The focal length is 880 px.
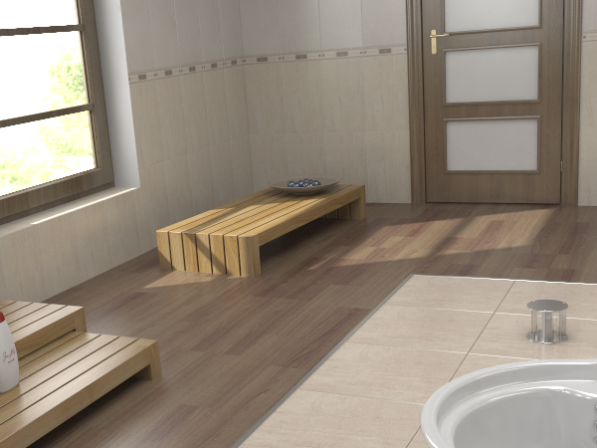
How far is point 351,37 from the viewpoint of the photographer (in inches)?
241

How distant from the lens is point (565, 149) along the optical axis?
5743 mm

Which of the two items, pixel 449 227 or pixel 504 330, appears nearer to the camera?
pixel 504 330

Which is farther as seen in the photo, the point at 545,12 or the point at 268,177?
the point at 268,177

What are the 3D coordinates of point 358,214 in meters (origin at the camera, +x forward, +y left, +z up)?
(5.82, -0.39, 0.06)

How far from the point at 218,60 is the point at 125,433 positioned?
3.73 m

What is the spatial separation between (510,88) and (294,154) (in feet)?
5.14

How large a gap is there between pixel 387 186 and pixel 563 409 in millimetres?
3211

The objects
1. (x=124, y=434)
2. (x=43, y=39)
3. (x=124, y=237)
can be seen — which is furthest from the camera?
(x=124, y=237)

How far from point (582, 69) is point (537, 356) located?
280 centimetres

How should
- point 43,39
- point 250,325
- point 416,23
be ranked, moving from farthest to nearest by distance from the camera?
point 416,23 → point 43,39 → point 250,325

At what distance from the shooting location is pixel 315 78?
20.6ft

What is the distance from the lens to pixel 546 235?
5.11m

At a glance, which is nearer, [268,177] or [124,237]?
[124,237]

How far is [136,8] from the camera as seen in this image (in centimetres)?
517

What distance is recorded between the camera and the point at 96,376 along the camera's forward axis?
300 cm

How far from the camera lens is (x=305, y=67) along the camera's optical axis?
6.29 m

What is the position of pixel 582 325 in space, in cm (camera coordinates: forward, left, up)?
(366, -114, -41)

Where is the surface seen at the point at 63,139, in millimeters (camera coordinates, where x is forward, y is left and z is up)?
(4859, 1312, 471)

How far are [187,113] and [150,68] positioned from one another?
0.50 metres

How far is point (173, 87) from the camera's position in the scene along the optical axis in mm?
5578

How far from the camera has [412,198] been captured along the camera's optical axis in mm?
6187

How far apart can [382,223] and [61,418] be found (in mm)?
3215
